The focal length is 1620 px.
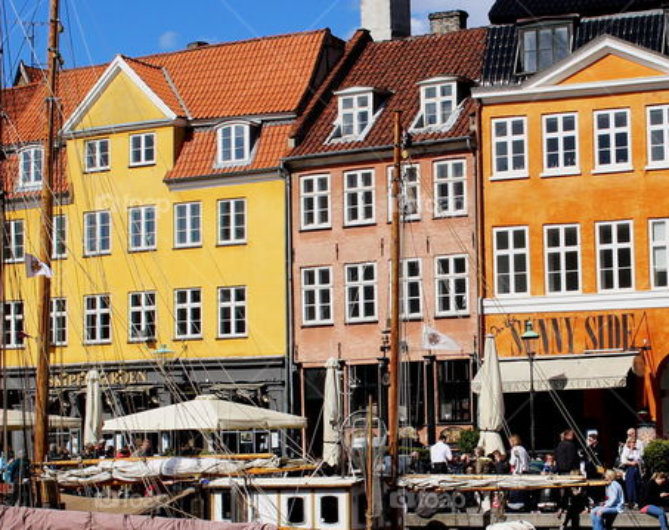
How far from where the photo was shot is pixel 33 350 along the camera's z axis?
1926 inches

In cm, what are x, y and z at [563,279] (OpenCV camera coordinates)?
(604, 39, 4262)

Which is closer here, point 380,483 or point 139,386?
point 380,483

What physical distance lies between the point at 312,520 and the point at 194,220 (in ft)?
71.5

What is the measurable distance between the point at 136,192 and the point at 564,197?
46.9ft

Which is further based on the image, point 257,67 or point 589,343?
point 257,67

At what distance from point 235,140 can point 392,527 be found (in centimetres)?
2240

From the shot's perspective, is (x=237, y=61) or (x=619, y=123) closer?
(x=619, y=123)

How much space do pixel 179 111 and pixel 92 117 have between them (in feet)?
9.72

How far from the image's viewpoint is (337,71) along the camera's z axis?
49912 millimetres

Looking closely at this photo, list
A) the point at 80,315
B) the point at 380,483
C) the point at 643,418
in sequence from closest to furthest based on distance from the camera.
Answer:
the point at 380,483 → the point at 643,418 → the point at 80,315

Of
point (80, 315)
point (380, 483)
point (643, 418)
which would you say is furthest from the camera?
point (80, 315)

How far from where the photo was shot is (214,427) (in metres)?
32.1

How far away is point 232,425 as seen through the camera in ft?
111

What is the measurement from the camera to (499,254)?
143ft

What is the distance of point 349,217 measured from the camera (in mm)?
46319

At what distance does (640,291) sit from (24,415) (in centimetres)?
1582

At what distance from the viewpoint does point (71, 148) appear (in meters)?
51.9

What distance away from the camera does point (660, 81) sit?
41870 mm

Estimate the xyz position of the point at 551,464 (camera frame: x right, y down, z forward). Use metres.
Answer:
(4.66, 4.28, 34.55)

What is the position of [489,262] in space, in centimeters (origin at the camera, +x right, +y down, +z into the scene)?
(418, -8, 4365)

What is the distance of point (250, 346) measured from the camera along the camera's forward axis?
47.4 m

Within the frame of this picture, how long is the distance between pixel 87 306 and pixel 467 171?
13.5m
